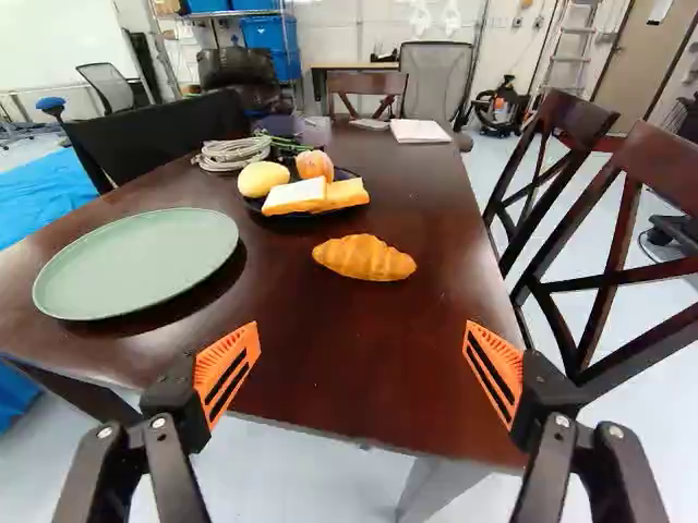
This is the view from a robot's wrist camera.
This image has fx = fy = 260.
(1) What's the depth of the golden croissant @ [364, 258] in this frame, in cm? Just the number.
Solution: 33.2
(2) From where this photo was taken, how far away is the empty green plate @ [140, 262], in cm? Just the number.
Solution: 35.4
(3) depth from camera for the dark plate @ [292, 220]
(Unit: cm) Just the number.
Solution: 46.2
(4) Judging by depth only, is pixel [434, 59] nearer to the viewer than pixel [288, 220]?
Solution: no
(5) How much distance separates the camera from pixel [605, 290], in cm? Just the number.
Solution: 48.9
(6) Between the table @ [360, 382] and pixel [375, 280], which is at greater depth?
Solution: pixel [375, 280]
